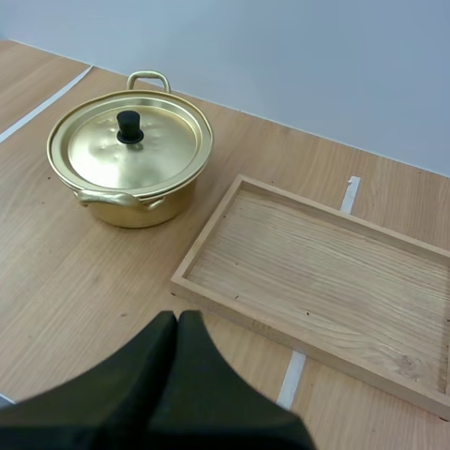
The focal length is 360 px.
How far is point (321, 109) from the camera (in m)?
0.48
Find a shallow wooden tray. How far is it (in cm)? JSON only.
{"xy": [363, 297], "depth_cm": 35.0}
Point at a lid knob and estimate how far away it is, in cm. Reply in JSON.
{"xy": [129, 133], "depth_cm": 36.1}
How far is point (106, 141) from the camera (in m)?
0.37
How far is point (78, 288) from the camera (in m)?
0.35
